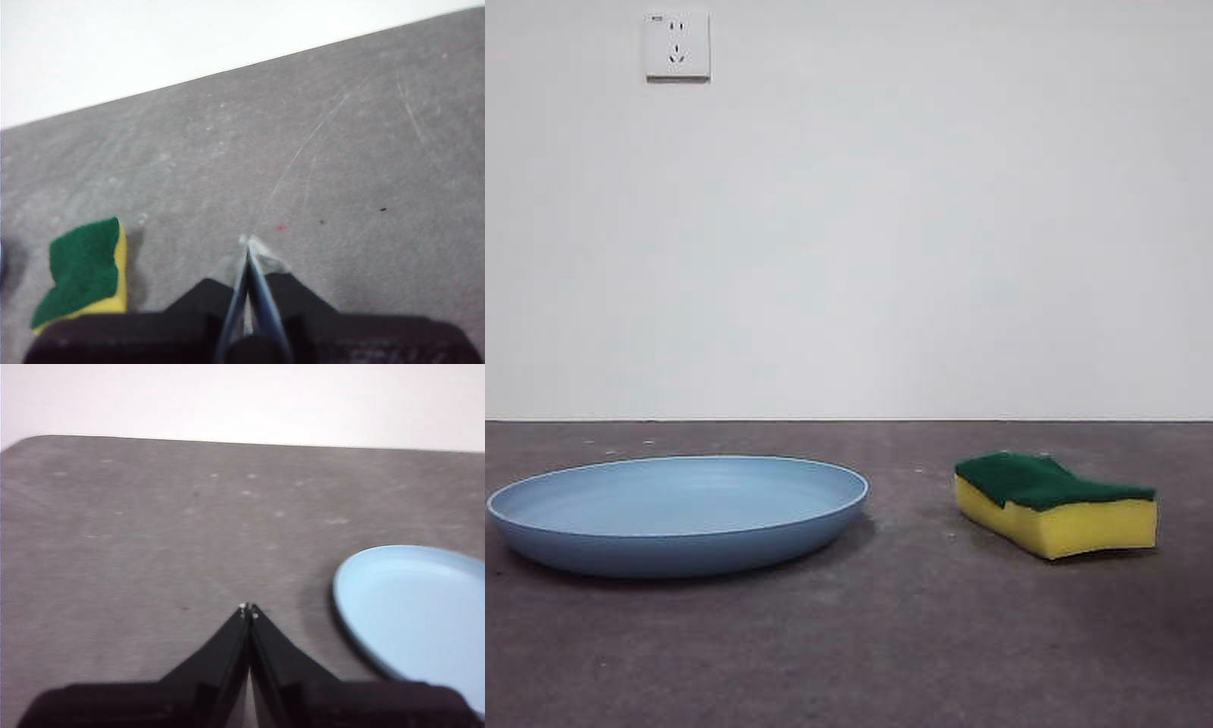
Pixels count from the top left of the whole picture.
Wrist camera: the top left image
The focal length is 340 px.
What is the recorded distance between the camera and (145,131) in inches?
23.02

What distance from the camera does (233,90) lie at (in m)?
0.639

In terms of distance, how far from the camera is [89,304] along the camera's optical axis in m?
0.254

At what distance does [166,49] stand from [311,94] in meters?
0.356

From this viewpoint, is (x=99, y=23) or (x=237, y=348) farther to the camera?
(x=99, y=23)

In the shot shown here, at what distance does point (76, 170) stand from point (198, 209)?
269 millimetres

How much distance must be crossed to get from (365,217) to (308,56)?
0.482 metres

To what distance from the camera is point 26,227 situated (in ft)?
1.403

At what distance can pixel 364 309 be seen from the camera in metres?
0.228

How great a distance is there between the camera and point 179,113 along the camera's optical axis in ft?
2.015

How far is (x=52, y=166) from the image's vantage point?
1.853ft

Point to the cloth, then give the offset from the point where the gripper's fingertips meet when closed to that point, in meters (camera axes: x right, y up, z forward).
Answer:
(82, 275), offset (-0.135, -0.051, 0.146)

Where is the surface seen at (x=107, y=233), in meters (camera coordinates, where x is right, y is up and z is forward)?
(-0.130, -0.049, 0.316)

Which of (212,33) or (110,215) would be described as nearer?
(110,215)

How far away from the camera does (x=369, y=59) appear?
1.915 ft

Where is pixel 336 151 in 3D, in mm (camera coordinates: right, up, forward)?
(100, 33, 385)

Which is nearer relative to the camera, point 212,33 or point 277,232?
point 277,232

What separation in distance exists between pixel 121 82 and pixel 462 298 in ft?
2.426
